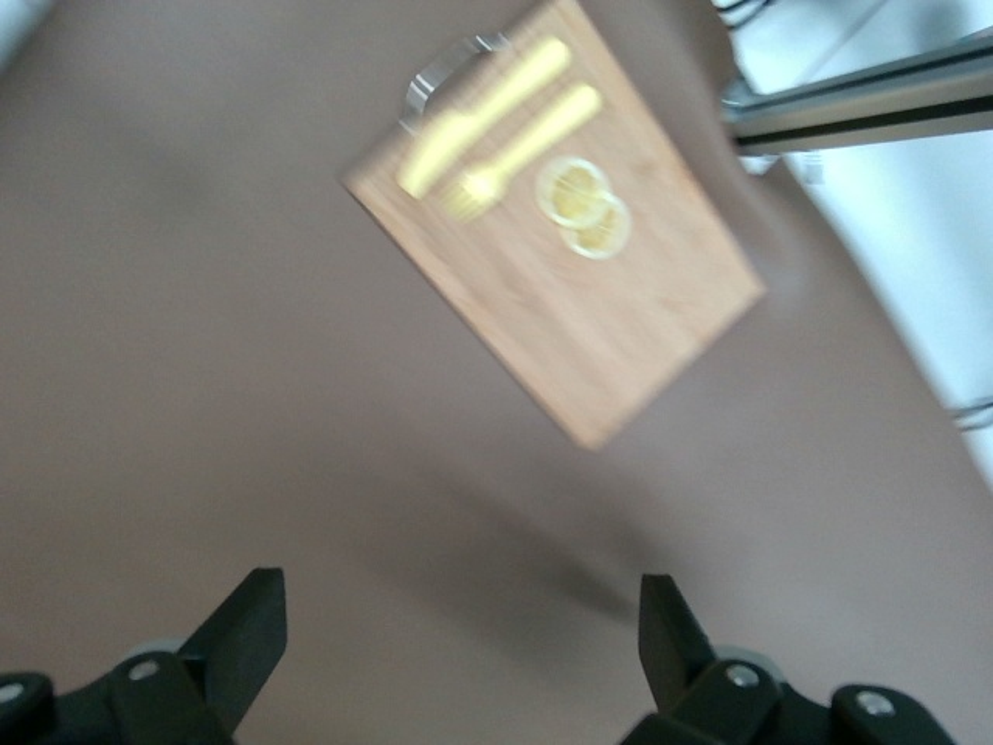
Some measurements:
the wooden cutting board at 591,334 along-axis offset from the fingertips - 409mm.
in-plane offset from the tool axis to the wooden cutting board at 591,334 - Right: 94mm, up: 68mm.
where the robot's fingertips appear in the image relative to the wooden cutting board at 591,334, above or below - Below.
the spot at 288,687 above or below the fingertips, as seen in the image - Below.
